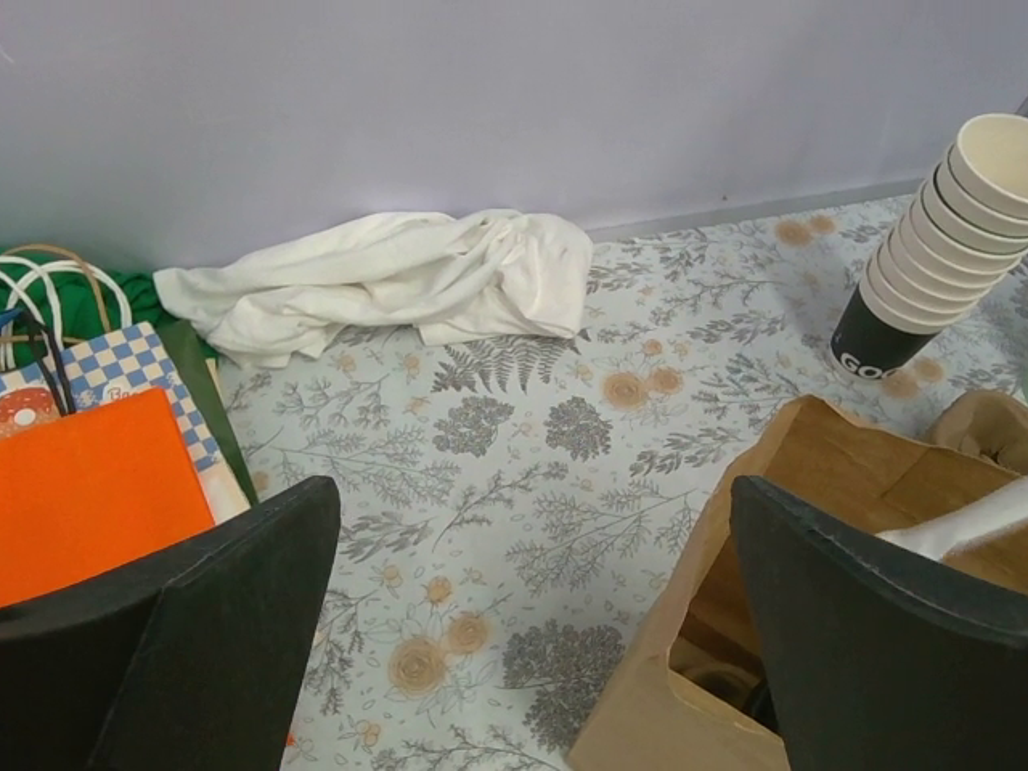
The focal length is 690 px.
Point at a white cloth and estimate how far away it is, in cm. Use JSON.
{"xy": [476, 277], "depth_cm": 61.4}
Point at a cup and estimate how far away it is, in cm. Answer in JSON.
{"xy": [1019, 167], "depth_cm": 48.0}
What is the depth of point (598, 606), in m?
0.519
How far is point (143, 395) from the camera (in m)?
0.491
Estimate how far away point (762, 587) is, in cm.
12.7
